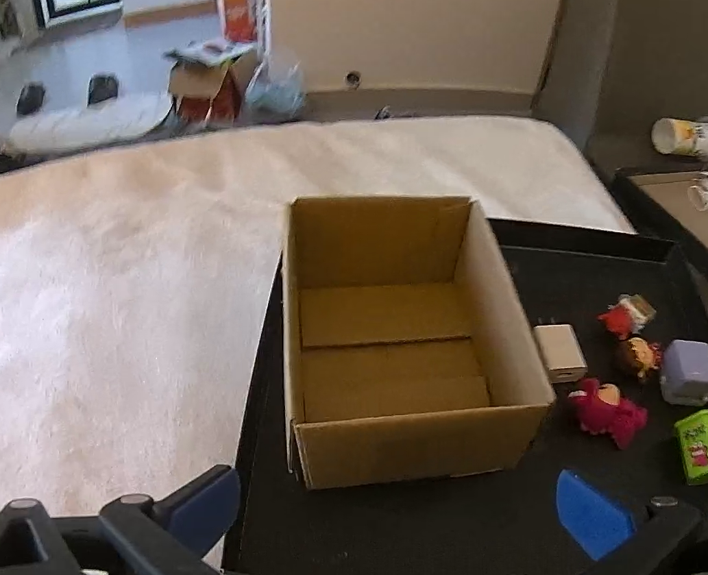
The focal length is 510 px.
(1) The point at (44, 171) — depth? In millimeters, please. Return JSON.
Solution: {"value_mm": 612}
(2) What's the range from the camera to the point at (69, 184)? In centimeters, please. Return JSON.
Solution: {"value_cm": 59.0}
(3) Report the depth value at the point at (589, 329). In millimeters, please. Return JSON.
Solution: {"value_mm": 433}
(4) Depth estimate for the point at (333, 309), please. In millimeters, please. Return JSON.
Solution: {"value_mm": 434}
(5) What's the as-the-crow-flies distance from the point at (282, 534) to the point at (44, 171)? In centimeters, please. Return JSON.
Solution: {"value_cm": 59.6}
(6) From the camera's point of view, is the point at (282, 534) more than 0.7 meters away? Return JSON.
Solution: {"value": false}
